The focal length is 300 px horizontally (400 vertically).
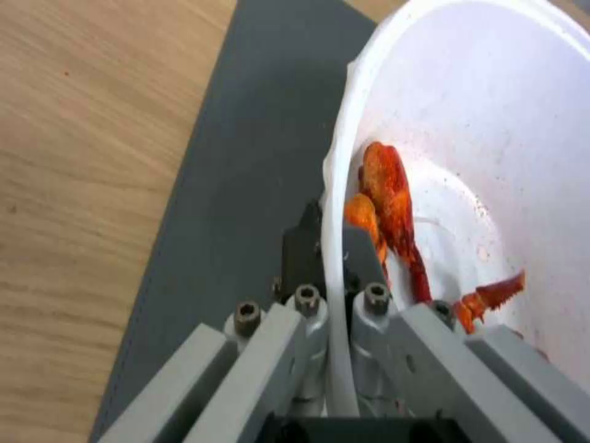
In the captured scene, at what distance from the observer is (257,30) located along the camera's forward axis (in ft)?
0.751

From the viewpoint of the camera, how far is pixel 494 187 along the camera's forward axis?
0.728 ft

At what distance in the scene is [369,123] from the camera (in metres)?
0.187

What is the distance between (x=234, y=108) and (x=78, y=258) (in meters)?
0.112

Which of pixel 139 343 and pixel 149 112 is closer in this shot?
pixel 139 343

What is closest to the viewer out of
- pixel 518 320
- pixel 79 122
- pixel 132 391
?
pixel 132 391

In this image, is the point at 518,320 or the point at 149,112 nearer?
the point at 149,112

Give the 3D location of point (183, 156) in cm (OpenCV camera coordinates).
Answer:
(-6.7, -3.0, 18.0)

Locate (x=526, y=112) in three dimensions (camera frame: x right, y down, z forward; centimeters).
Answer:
(15.2, -5.4, 19.3)

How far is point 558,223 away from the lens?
0.662 feet

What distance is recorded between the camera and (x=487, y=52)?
0.582ft

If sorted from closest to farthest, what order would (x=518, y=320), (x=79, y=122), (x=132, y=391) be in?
1. (x=132, y=391)
2. (x=79, y=122)
3. (x=518, y=320)

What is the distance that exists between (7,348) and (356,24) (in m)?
0.294

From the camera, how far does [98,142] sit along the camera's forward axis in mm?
167

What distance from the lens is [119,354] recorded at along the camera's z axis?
14.2 cm

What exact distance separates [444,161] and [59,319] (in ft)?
0.818

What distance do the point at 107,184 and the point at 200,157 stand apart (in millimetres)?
51

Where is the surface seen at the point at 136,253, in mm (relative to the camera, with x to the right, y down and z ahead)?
(-84, 12, 157)

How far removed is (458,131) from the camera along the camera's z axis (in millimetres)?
211

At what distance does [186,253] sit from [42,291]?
66mm

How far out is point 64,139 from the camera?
0.529 ft

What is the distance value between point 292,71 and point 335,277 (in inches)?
6.32

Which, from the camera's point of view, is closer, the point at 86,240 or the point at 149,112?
the point at 86,240
